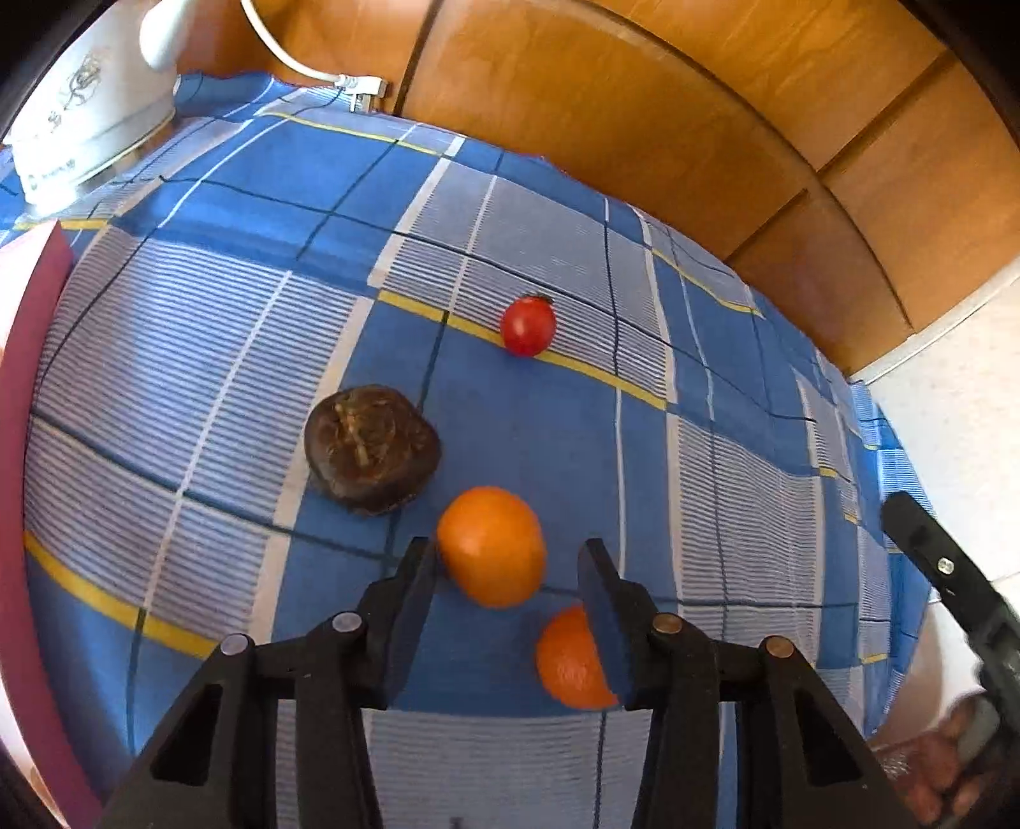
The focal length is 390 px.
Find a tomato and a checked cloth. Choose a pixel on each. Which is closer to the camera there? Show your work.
Tomato: at (528, 325), depth ≈ 16.7 cm
Checked cloth: at (190, 356), depth ≈ 11.5 cm
Depths: 11.5 < 16.7
Closer to the camera: checked cloth
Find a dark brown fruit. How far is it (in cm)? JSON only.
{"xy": [371, 446], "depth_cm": 11.5}
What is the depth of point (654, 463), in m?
0.193
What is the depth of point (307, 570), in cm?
11.2
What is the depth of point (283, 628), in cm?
10.1
